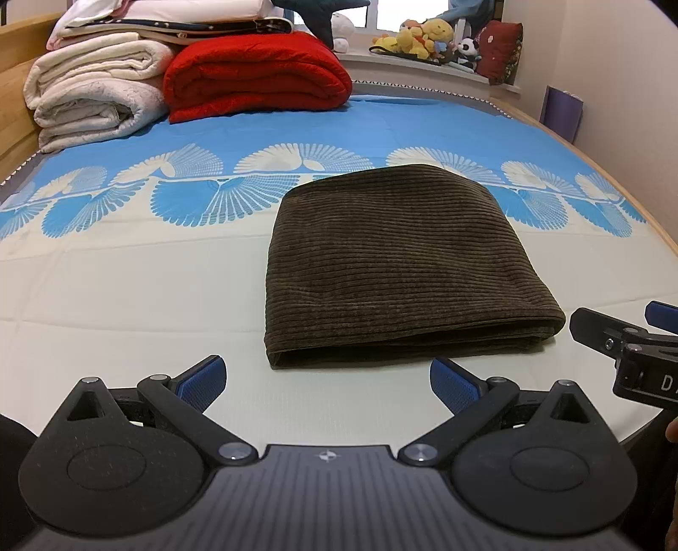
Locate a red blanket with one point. (254, 81)
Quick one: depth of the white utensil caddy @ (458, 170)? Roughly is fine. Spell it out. Not in frame.
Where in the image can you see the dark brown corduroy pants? (394, 262)
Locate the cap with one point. No cap visible.
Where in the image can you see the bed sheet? (126, 296)
